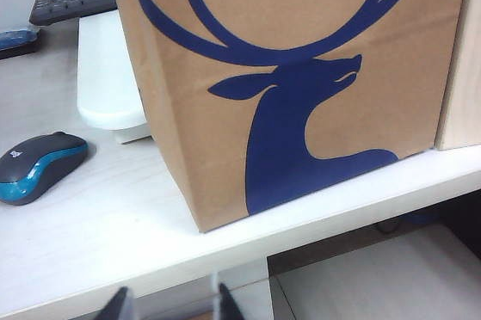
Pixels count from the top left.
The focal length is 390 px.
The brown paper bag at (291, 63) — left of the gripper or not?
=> No.
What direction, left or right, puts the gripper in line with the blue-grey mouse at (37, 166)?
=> Left.
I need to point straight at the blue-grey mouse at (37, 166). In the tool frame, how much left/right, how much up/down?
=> 14.8 centimetres to the left, 10.7 centimetres down.
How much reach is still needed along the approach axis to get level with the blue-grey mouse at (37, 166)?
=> Approximately 22.6 centimetres.
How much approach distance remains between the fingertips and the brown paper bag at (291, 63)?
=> Approximately 16.7 centimetres.
